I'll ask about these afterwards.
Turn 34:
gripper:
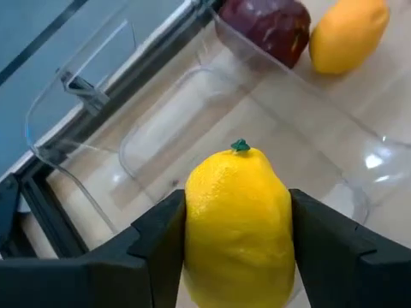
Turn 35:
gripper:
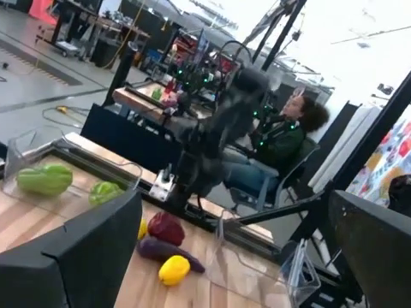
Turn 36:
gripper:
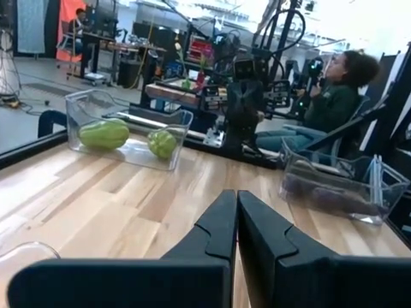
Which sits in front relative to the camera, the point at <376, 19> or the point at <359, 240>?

The point at <359, 240>

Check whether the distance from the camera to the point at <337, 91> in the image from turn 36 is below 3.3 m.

Yes

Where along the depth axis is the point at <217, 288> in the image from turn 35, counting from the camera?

0.605 m

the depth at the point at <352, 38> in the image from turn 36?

4.149 m

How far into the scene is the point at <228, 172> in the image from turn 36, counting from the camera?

0.666 m

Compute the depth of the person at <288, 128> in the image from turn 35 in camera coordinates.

2.123 m

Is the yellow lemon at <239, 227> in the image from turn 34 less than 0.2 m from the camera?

Yes

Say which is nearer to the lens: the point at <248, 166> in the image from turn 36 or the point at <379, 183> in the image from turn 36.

The point at <379, 183> in the image from turn 36

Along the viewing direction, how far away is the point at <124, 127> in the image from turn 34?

0.319 m

